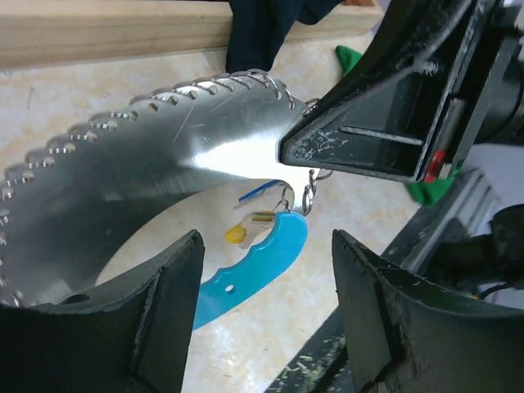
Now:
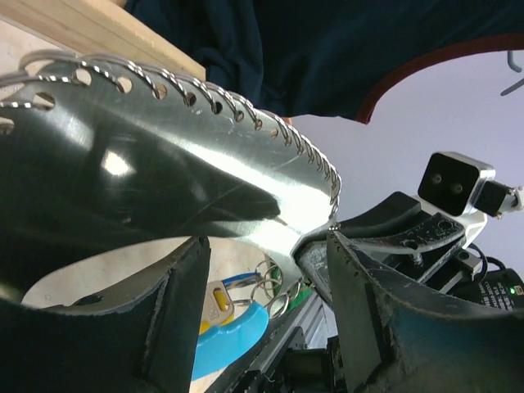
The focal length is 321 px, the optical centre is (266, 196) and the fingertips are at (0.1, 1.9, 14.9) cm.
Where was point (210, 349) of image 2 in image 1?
[259, 263]
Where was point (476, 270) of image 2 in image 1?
out of view
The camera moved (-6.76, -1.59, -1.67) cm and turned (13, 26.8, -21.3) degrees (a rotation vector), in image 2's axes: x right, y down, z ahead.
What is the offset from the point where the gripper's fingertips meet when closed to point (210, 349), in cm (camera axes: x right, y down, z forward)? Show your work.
Same point in image 1: (259, 263)
Lens distortion: small
Corrected for the turn = (259, 263) rotated by (-13, -26.8, 21.3) degrees = (42, 320)
Shift in x = 42 − 210 = -168 px
Pixels from centre = 42 − 266 = -224 px
Depth = (focal length × move right − pixels from centre × move ahead) ÷ shift = (321 × (-6.76) − (-224) × (-1.67)) ÷ (-168) = (-2169.96 − 374.08) ÷ (-168) = -2544.04 ÷ (-168) = 15.1 cm
Right of the camera = (x − centre x) × depth ÷ focal length = (210 − 266) × 15.1 ÷ 321 = -2.6 cm
Down from the camera = (y − centre y) × depth ÷ focal length = (349 − 196) × 15.1 ÷ 321 = 7.2 cm
From the fingertips = (right, down, depth) − fingertips = (-2.6, 7.2, 15.1) − (0.1, 1.9, 14.9) = (-2.7, 5.3, 0.2) cm
Would the fingertips close on that exact spot? no
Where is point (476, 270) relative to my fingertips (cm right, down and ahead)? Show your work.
Same point in image 1: out of view, so can't triangulate
Estimated depth ≈ 20.4 cm
Right of the camera ≈ 13.5 cm
Down from the camera ≈ 4.7 cm
From the fingertips = (right, down, depth) − fingertips = (13.5, 4.7, 20.4) − (0.1, 1.9, 14.9) = (13.4, 2.8, 5.5) cm
Would the fingertips close on that exact spot? no
